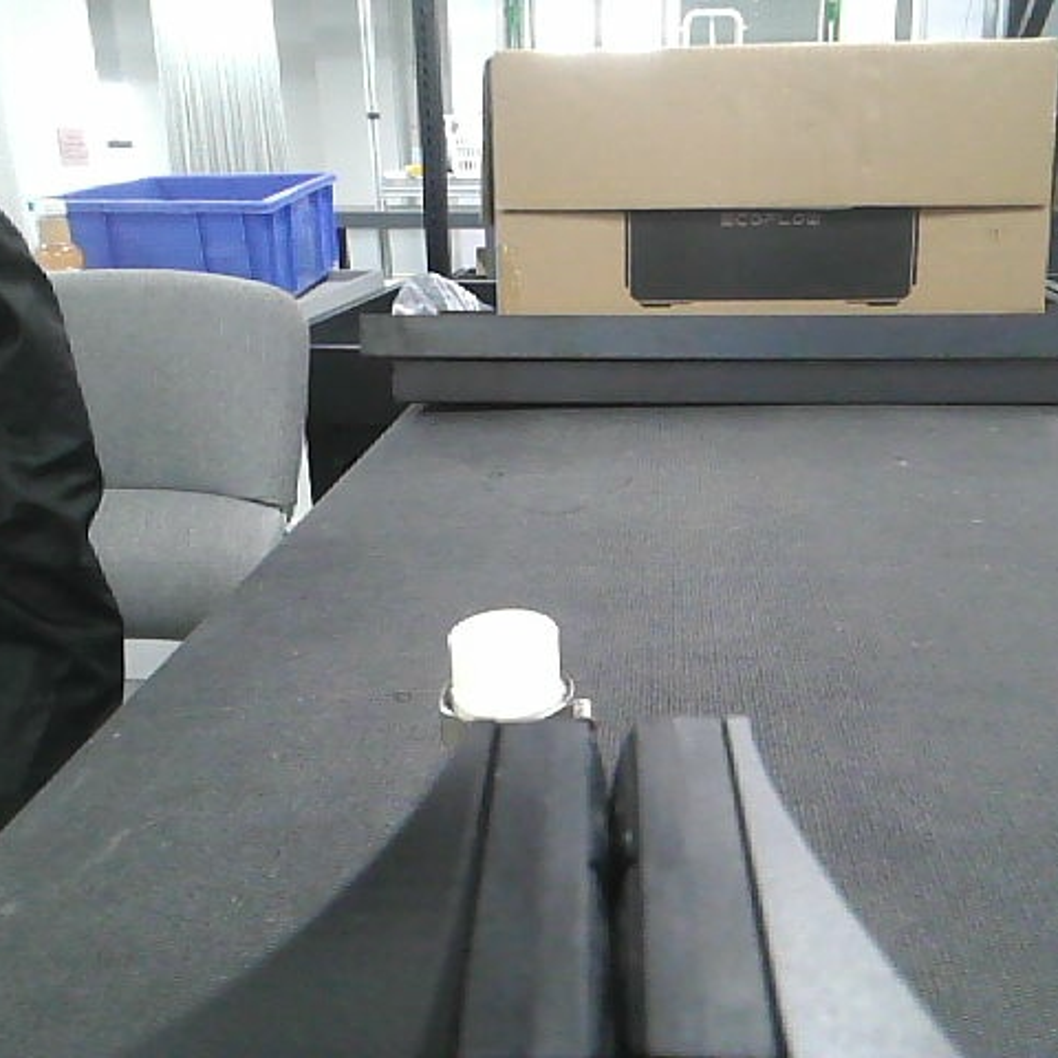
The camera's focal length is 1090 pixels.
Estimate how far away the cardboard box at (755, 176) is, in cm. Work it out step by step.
True span ≈ 46.1 cm
Endpoints: (485, 178), (1052, 175)
Span in the image = √((1052 − 485)² + (178 − 175)²) = 567 px
Depth = focal length × true span ÷ span in the image = 1090 × 46.1 ÷ 567 = 88.6 cm
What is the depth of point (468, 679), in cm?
35.2
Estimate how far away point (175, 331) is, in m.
1.32
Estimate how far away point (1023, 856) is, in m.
0.35
